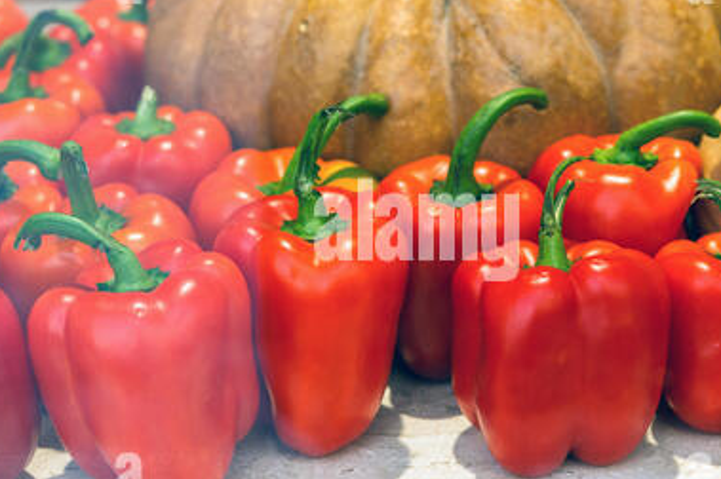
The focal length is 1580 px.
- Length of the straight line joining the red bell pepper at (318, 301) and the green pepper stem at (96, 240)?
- Close to 9 cm.
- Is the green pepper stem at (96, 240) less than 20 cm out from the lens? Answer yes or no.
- No.
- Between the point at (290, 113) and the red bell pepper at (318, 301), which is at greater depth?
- The point at (290, 113) sits farther back.
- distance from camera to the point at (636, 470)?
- 61 cm from the camera.
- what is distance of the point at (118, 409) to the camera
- 58 cm.
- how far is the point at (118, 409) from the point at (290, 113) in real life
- 19 cm or so.
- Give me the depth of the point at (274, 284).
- About 61 cm.
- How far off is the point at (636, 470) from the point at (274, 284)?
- It's about 16 cm.
